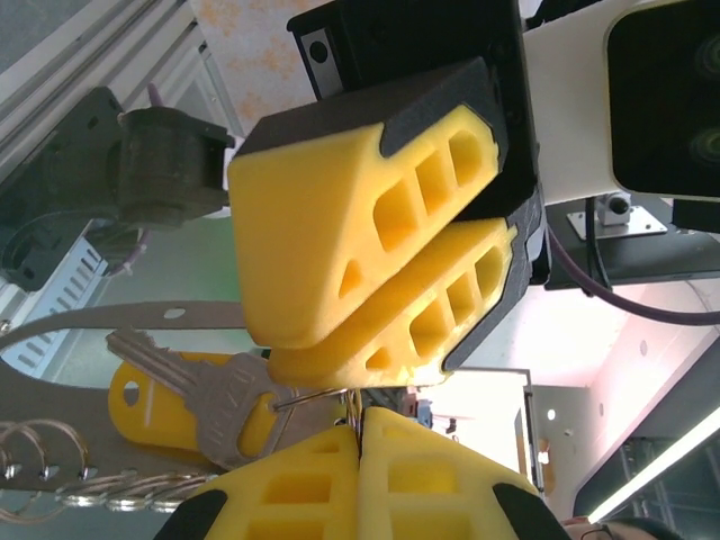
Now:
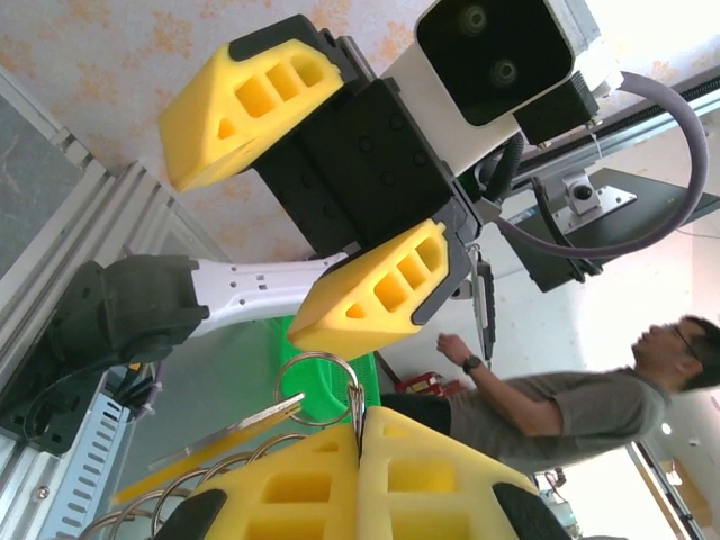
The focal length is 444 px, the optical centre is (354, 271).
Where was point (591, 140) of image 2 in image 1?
hidden
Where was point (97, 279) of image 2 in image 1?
[109, 112]
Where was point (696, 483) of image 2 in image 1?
[554, 463]
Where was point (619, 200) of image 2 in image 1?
[648, 227]
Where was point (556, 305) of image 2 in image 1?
hidden
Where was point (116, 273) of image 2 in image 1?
[143, 123]
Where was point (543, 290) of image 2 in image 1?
[547, 288]
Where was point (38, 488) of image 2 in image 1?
[1, 320]
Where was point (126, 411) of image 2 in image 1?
[104, 263]
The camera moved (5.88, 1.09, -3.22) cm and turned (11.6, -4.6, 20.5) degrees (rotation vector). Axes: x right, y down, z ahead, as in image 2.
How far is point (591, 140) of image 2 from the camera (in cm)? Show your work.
In image 1: hidden, so can't triangulate
Depth ~ 65.0 cm
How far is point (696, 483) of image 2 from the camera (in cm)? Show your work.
In image 1: (554, 463)
Lens distortion: small
Without the rotation = (554, 463) rotated by (-11.6, 4.6, -20.5) degrees = (703, 486)
Shift in x = 703 - 696 = 7 px, too small to triangulate
Depth ~ 527.5 cm
